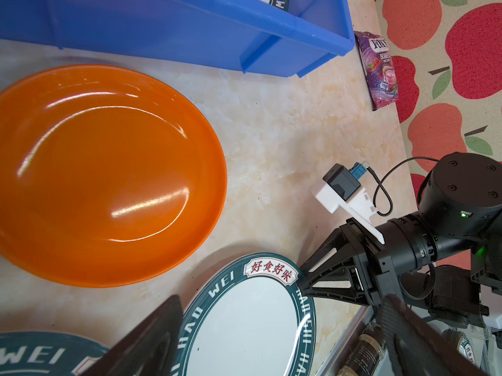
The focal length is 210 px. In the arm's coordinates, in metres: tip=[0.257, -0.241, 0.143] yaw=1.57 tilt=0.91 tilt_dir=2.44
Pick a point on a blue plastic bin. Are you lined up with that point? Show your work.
Blue plastic bin: pixel (244, 35)
Where the gripper would land if lowered straight down: (186, 264)
Error right in the image ≈ 0.013 m
Error up in the image ≈ 0.184 m
Image right, in the arm's axes = (cos(yaw), sin(yaw)) = (cos(1.57), sin(1.57)) = (0.001, 1.000)
Image up, in the arm's axes = (-sin(yaw), cos(yaw)) = (-1.000, 0.001)
Move = error right × image right + error up × image up = 0.013 × (0.001, 1.000) + 0.184 × (-1.000, 0.001) = (-0.184, 0.013) m
New position = tip + move = (0.257, -0.241) + (-0.184, 0.013) = (0.073, -0.228) m
Length of the move = √((-0.184)² + 0.013²) = 0.184 m
Lined up (within 0.02 m)? 0.184 ≥ 0.02, so no
